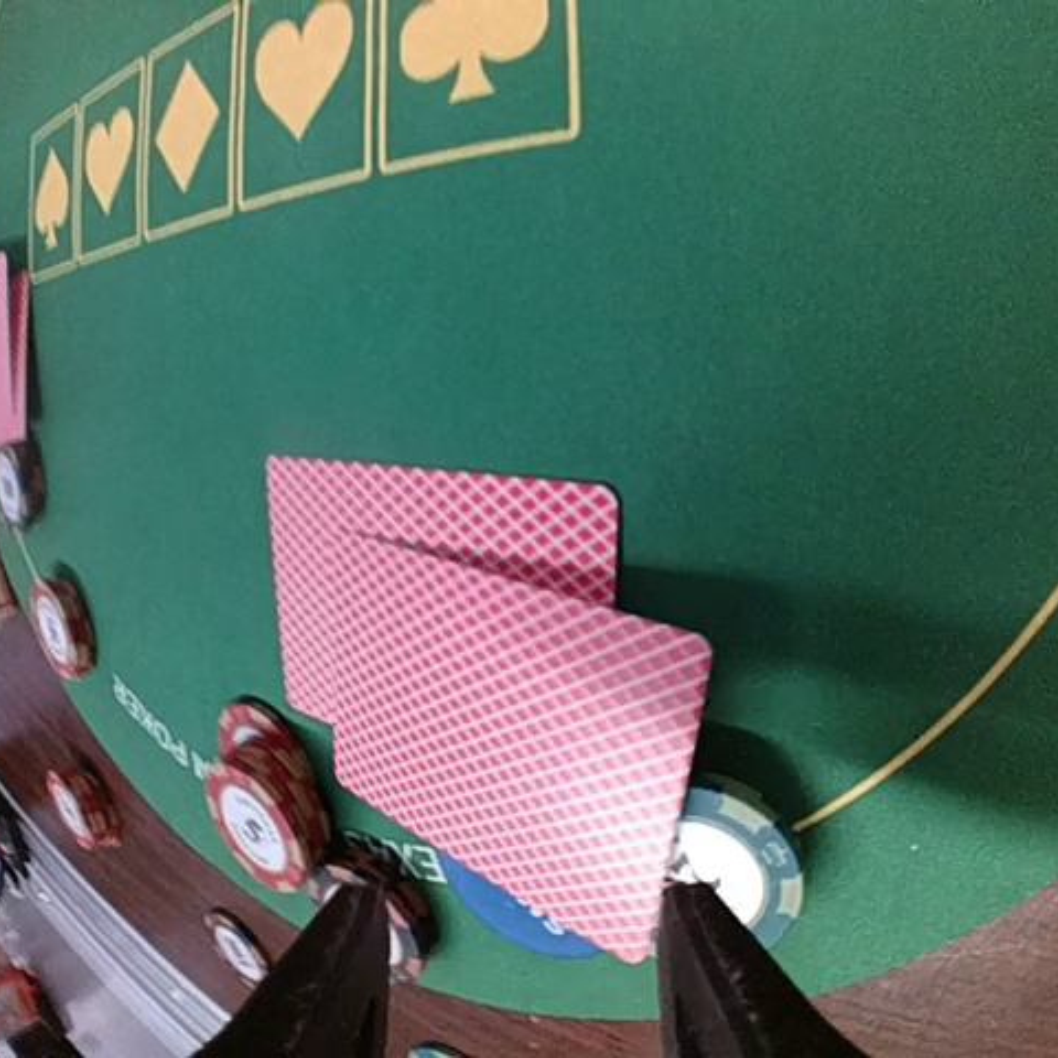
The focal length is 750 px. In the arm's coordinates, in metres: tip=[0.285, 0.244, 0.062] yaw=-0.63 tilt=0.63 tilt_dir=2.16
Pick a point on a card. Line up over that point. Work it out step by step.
Card: pixel (523, 726)
Where the gripper would land: (625, 821)
Offset right in the image: about -0.022 m
Offset up in the image: about 0.011 m
Image right, in the arm's axes = (cos(yaw), sin(yaw)) = (cos(-0.63), sin(-0.63)) = (0.808, -0.589)
Image up, in the arm's axes = (-sin(yaw), cos(yaw)) = (0.589, 0.808)
Move = offset right * image right + offset up * image up = -0.022 * (0.808, -0.589) + 0.011 * (0.589, 0.808) = (-0.011, 0.022) m
Target = tip + move = (0.285, 0.244) + (-0.011, 0.022) = (0.274, 0.266) m
Length of the move = sqrt((-0.011)^2 + 0.022^2) = 0.025 m
Lined up to begin with (within 0.02 m)? 0.025 >= 0.02, so no
